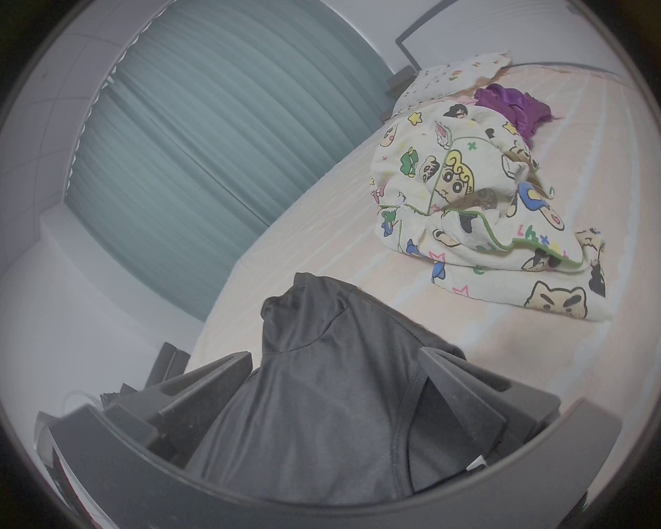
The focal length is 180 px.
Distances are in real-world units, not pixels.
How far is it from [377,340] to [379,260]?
4.69 inches

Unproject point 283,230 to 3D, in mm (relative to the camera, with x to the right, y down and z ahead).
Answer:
(-218, -156, 810)

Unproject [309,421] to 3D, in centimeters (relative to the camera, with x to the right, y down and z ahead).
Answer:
(-2.1, 16.2, 14.8)

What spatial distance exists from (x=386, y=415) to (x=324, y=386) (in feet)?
0.247

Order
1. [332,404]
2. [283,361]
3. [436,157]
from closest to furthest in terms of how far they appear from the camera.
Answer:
[332,404], [436,157], [283,361]

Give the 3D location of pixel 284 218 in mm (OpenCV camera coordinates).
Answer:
(-265, -266, 1007)

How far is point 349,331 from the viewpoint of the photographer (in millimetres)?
194

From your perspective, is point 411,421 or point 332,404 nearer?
point 411,421

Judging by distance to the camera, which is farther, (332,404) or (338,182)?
(338,182)

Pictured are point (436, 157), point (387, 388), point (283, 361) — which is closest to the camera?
point (387, 388)

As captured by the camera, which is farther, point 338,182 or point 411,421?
point 338,182

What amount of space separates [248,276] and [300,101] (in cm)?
132.4

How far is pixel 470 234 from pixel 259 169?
1.532m

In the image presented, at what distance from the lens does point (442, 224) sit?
0.459ft

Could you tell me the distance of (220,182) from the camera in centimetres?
124.8

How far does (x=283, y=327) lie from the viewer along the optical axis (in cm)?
27.1

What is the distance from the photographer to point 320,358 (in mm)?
194

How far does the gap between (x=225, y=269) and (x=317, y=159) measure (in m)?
1.414

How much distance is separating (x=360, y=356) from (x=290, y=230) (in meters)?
0.622

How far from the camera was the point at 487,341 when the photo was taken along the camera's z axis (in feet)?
0.333

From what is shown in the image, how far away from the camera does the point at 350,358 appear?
170 mm

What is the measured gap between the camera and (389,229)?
231mm

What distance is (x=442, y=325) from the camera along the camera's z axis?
136 millimetres
